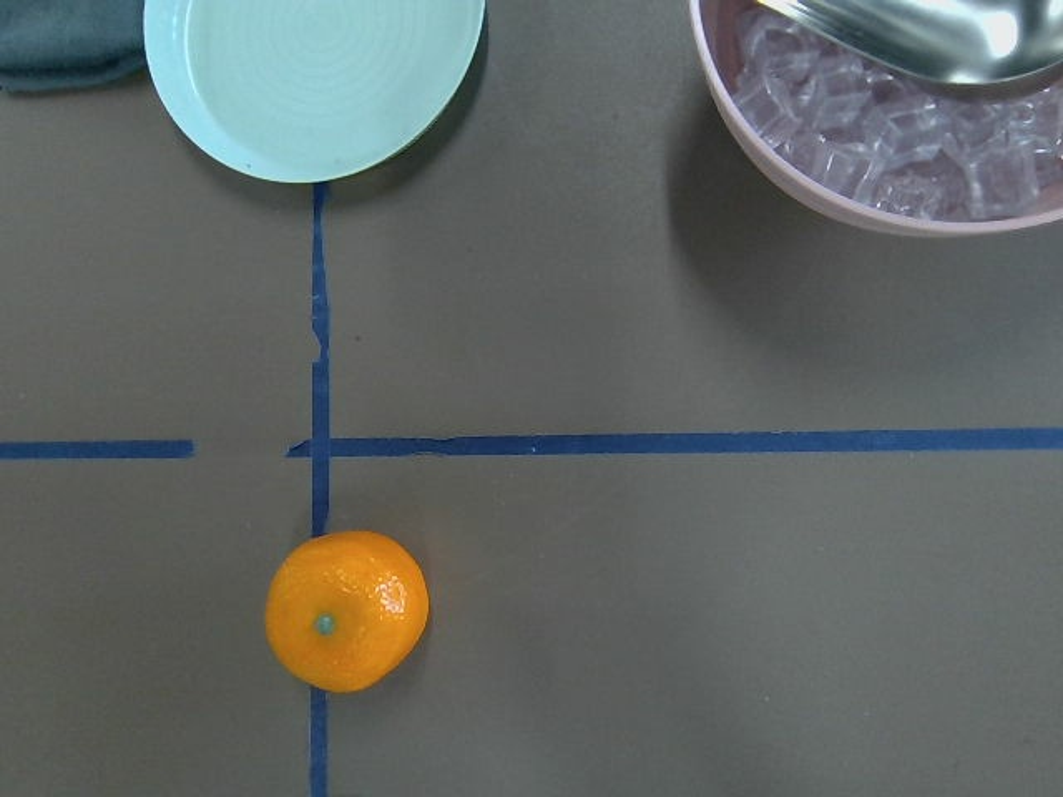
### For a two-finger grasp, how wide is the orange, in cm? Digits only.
7

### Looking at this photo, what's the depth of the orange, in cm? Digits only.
34

